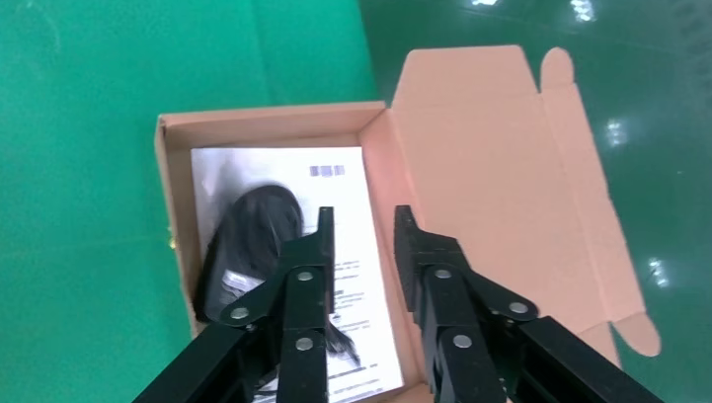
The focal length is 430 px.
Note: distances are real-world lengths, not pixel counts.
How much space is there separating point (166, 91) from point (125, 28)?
0.05 m

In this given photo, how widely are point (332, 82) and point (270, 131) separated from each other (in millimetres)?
91

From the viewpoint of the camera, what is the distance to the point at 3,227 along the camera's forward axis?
24.7 cm

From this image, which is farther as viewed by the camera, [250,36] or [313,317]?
[250,36]

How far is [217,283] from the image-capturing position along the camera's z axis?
0.28 metres

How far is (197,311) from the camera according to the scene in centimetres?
27.8

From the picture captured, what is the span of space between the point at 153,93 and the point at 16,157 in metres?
0.10

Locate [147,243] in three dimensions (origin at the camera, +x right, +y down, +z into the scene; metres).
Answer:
(-0.141, 0.028, 0.284)

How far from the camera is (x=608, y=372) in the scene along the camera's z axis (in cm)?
7.9

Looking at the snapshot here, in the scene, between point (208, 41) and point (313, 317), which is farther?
point (208, 41)

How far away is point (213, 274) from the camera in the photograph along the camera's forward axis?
0.28m

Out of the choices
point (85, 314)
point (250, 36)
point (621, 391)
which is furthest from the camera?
point (250, 36)

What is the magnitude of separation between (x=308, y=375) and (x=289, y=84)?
317 millimetres

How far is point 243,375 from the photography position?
89 mm

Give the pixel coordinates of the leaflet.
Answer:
(354, 272)

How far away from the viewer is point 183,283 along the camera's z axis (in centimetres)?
27.5

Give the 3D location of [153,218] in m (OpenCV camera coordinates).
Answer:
(-0.139, 0.012, 0.290)

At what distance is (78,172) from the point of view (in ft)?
0.90
